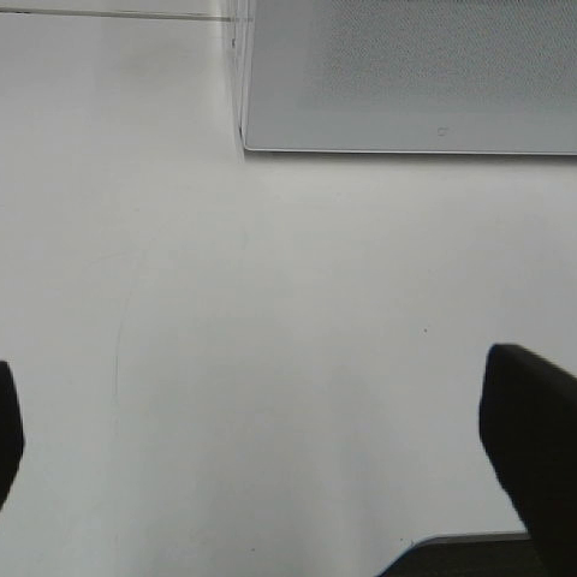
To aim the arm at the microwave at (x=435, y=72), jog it 15.4 centimeters to the right and 4.4 centimeters up.
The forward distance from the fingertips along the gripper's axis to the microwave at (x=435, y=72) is 40.5 centimeters.
